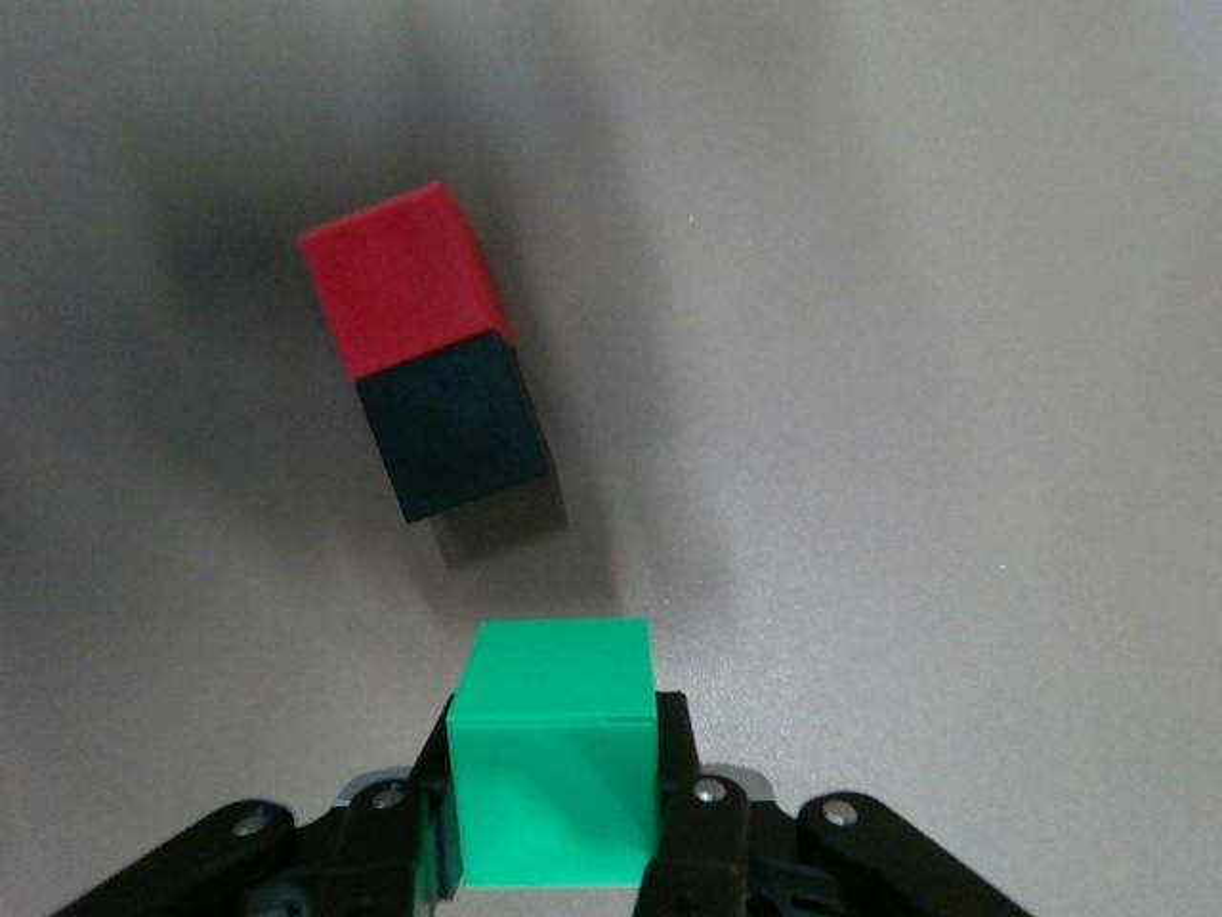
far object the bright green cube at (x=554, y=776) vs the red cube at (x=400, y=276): red cube
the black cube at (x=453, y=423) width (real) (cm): 3.6
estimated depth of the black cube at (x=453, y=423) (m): 0.163
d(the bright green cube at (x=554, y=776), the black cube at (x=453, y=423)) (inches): 3.1
